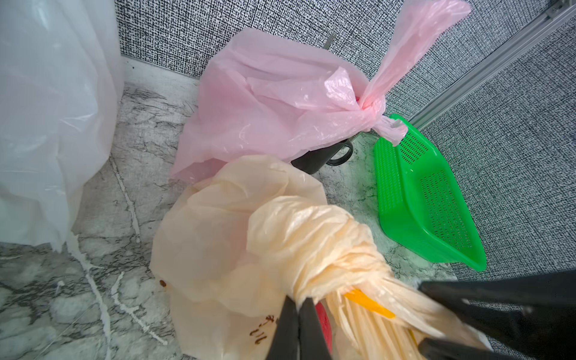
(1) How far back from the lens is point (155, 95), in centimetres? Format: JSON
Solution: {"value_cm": 30.3}
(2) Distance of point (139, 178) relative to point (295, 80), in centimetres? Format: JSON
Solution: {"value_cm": 21.6}
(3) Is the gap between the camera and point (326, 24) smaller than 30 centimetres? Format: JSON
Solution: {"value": false}
